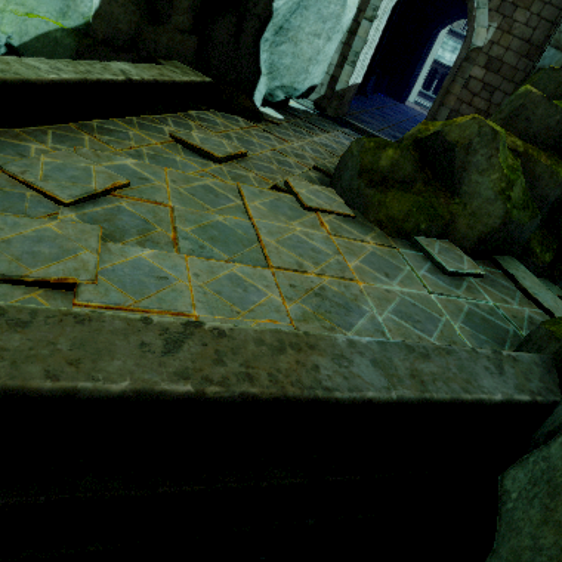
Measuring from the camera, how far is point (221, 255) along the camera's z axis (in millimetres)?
5810

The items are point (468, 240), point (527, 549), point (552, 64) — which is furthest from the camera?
point (552, 64)

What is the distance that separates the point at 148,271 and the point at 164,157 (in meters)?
3.43

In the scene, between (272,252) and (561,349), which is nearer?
(561,349)

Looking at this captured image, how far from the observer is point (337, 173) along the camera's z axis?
9.50 m

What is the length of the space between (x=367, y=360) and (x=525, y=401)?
1.67 meters

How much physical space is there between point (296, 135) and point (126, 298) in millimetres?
8407

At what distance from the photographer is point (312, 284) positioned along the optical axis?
593 centimetres

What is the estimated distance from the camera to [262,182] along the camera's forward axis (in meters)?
8.42

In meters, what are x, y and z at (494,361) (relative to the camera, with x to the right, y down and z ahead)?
(2.19, 0.82, 4.64)

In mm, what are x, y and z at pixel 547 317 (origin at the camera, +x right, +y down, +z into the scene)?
(4585, 620, 7691)

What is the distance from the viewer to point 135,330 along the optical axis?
3337 mm

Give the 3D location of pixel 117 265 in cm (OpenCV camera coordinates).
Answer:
(-160, -16, 491)

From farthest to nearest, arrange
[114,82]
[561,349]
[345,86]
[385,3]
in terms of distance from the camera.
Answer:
[345,86] → [385,3] → [114,82] → [561,349]

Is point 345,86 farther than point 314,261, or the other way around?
point 345,86

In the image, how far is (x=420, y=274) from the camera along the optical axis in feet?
24.0

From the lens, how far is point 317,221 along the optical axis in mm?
7623

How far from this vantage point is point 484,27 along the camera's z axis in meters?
12.3

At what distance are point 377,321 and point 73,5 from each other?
7.89m

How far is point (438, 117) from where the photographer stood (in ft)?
44.7

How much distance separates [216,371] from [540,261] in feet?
29.1

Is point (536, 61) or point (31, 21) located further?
point (536, 61)

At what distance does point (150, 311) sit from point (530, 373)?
12.6ft
